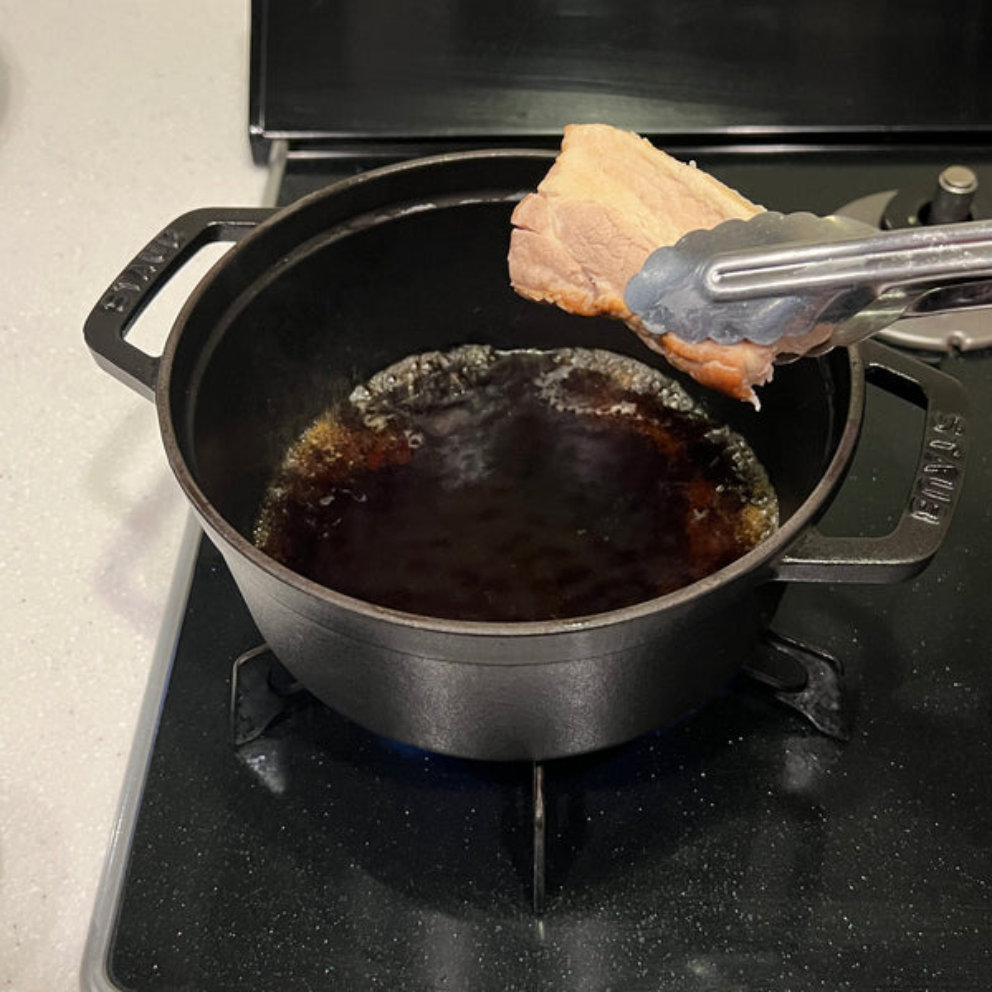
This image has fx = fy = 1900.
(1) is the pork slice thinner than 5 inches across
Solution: Yes.
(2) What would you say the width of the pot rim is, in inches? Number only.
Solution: 7.2
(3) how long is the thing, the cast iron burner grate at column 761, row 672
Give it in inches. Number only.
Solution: 8.1
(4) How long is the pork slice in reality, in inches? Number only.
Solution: 3.8
